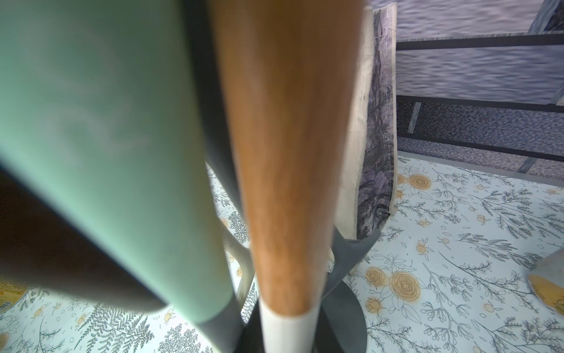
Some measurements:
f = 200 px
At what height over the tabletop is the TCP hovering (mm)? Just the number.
248
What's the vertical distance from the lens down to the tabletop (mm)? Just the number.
350
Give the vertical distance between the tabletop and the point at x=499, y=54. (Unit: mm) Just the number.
184
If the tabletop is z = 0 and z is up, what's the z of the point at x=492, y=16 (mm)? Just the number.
232
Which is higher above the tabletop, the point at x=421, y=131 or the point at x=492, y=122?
point at x=492, y=122
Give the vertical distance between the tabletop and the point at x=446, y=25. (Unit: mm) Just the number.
226
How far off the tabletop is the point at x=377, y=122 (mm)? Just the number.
167
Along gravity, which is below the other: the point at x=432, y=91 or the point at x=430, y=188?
point at x=430, y=188
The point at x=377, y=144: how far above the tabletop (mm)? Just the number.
135
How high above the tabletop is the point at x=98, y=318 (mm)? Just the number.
0
